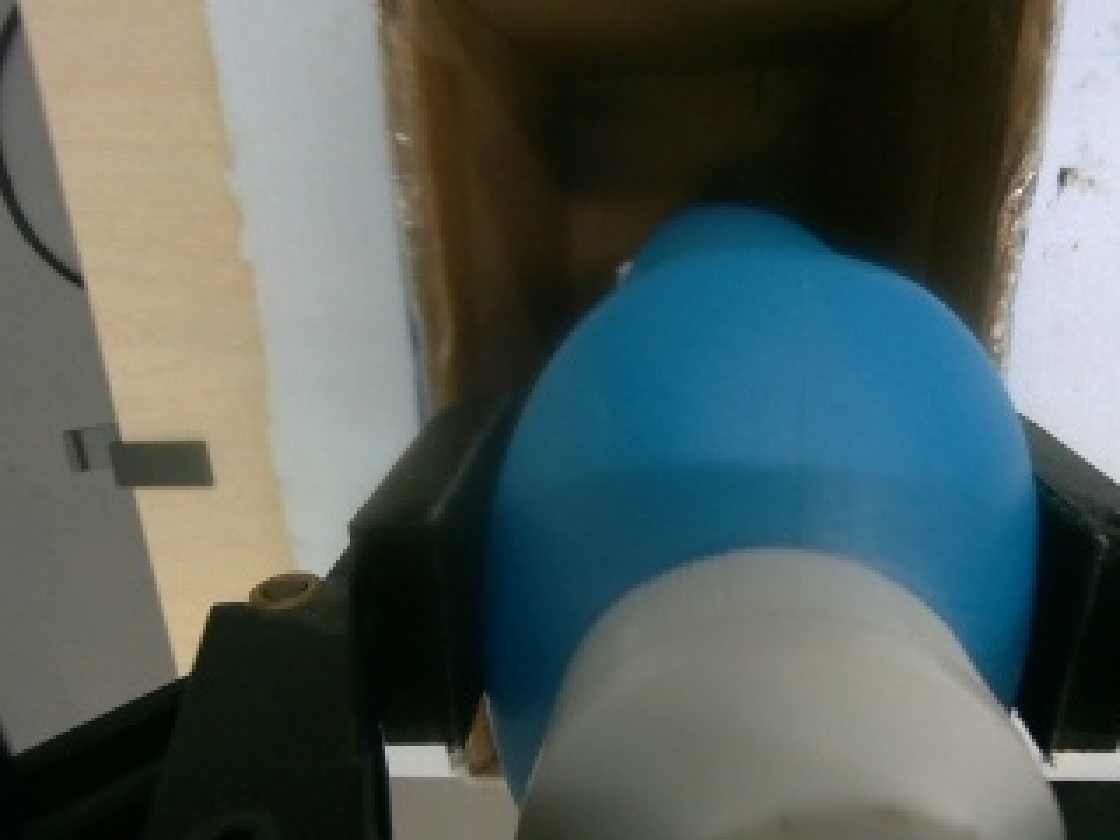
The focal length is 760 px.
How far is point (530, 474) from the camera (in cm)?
7.9
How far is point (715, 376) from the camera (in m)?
0.073
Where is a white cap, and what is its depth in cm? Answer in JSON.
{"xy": [778, 708], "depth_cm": 4.9}
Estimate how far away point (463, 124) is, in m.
0.142
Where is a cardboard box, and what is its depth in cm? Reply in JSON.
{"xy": [600, 113], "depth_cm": 26.9}
